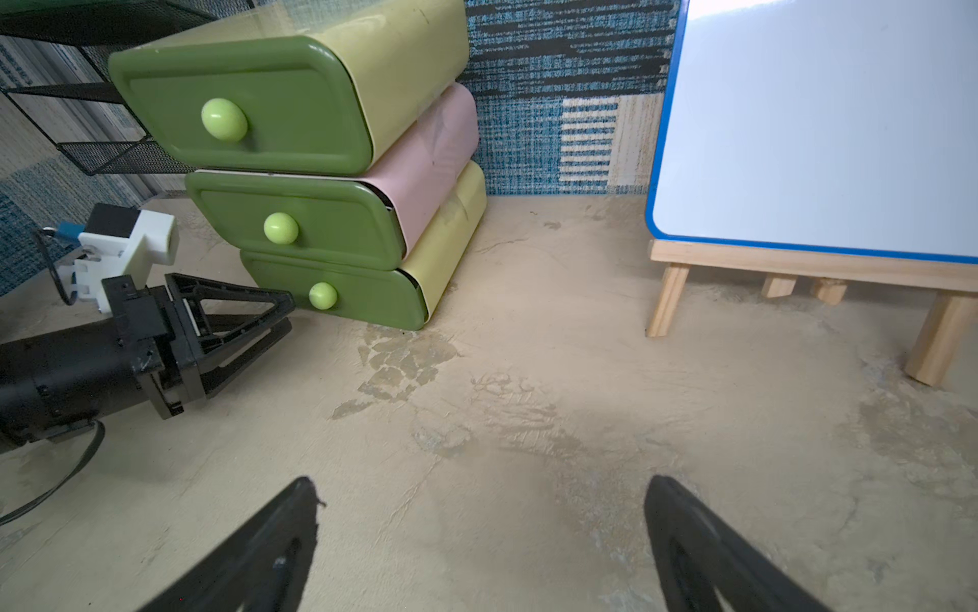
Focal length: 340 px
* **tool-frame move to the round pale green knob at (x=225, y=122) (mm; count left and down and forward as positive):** +171, -87, +187
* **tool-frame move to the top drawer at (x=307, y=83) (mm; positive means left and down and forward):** +107, -106, +175
